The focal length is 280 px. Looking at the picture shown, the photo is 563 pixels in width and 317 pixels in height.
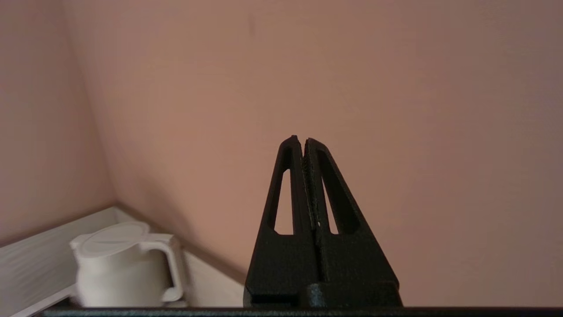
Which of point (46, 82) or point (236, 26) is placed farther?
point (46, 82)

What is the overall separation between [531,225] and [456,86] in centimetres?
10.4

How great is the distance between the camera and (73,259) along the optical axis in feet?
2.124

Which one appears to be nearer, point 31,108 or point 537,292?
point 537,292

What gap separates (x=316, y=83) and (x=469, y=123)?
0.124 metres

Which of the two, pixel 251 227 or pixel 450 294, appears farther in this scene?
pixel 251 227

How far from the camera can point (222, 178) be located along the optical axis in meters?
0.390

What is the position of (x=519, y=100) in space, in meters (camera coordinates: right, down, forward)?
(0.144, -0.036, 0.172)

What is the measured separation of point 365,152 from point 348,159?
0.060 ft

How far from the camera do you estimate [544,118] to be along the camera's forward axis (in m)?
0.167

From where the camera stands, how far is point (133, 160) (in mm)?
565

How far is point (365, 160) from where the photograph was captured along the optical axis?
0.247 meters

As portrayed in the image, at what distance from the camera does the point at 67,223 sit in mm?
632

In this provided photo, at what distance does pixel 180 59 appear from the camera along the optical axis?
37.2cm

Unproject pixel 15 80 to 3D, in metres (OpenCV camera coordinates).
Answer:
(-0.514, -0.153, 0.539)

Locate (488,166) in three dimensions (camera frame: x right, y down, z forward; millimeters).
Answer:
(140, 5, 192)

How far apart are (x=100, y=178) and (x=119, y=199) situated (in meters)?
0.066

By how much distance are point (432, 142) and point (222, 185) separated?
273 mm

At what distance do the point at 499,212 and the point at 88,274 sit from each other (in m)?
0.549

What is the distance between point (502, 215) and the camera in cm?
19.5

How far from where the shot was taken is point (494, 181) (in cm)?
19.2

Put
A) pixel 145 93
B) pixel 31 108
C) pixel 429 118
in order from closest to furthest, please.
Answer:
pixel 429 118, pixel 145 93, pixel 31 108

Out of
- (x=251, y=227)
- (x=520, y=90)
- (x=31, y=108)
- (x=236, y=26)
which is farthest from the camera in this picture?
(x=31, y=108)
